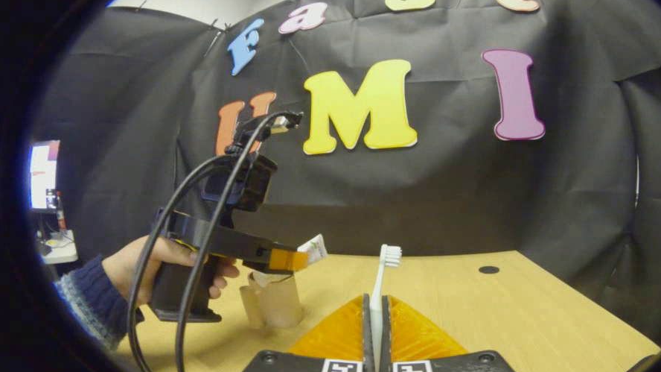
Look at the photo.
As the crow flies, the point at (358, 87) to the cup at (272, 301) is 26.6 in.
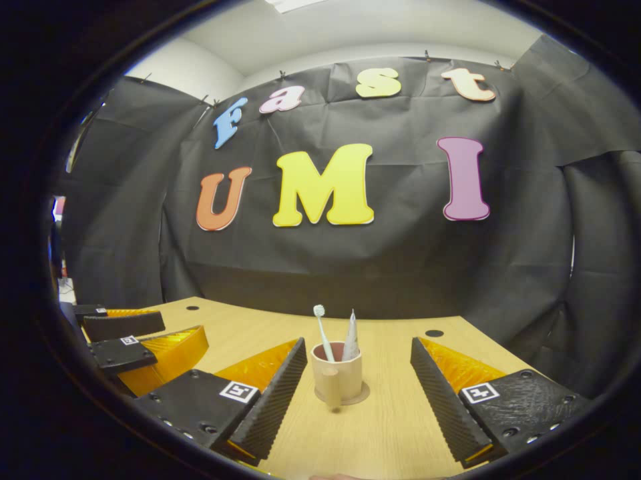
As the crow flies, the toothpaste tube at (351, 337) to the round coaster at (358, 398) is 5.6 in.
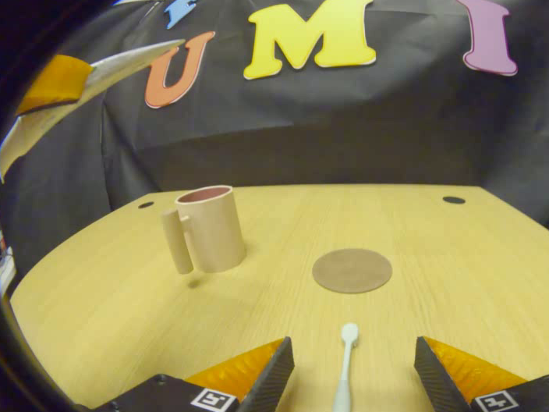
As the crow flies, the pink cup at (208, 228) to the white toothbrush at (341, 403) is 9.1 in.
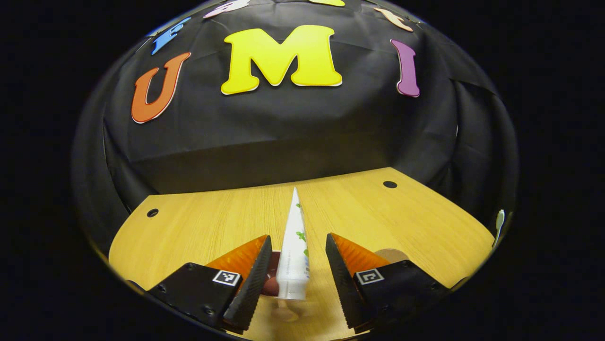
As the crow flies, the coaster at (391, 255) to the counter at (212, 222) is 15.2 in.
